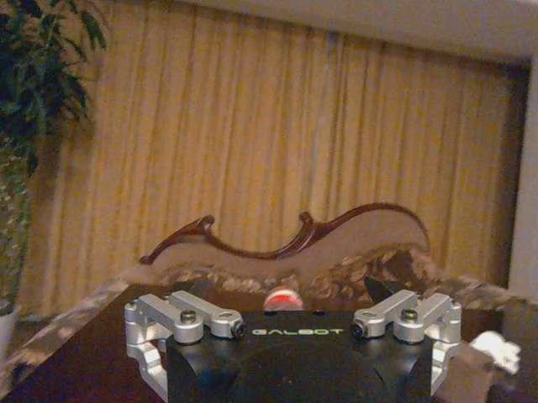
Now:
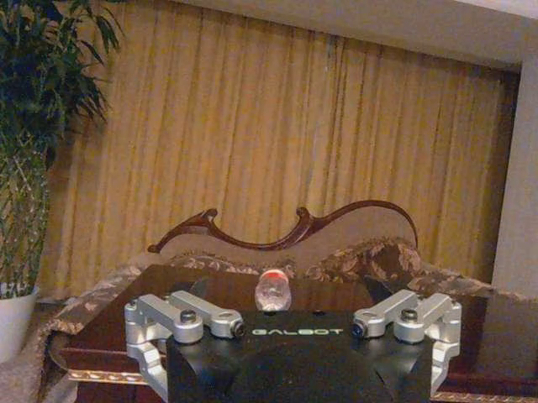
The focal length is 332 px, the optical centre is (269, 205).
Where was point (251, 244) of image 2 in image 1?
[252, 253]
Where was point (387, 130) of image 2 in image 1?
[392, 130]
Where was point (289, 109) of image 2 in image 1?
[288, 109]
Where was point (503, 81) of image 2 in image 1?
[511, 78]
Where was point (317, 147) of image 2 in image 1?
[319, 149]
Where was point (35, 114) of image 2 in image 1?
[13, 115]
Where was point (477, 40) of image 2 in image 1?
[485, 33]
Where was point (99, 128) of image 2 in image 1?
[86, 132]
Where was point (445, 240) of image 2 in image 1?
[455, 244]
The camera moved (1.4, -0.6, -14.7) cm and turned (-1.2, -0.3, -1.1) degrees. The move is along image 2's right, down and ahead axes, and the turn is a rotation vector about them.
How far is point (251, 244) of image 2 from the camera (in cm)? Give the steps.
In image 1: (252, 253)
Lens distortion: small
Corrected for the turn = (252, 253) rotated by (1.2, 0.3, 1.1) degrees = (253, 246)
Disparity in x = 253 - 251 = 2 px, too small to triangulate
Depth by eye: about 205.5 cm
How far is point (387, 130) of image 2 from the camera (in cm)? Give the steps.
In image 1: (392, 130)
Lens distortion: small
Corrected for the turn = (392, 130) rotated by (1.2, 0.3, 1.1) degrees = (396, 125)
Disparity in x = 396 - 387 = 9 px, too small to triangulate
Depth by eye: about 271.2 cm
